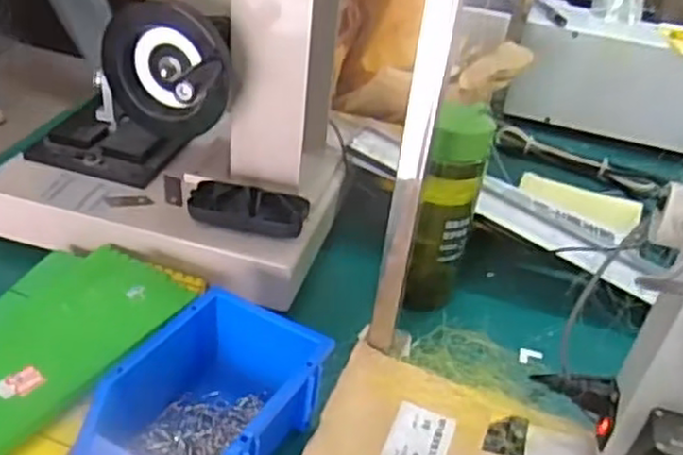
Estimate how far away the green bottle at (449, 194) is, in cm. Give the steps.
Opposite edges: (471, 103), (427, 311)
Physical size ≈ 19.2 cm
Size in pixels = √((471 - 427)² + (311 - 103)²) = 213 px
Focal length ≈ 720 px
Distance = focal length × physical size / size in pixels = 720 × 19.2 / 213 = 64.9 cm
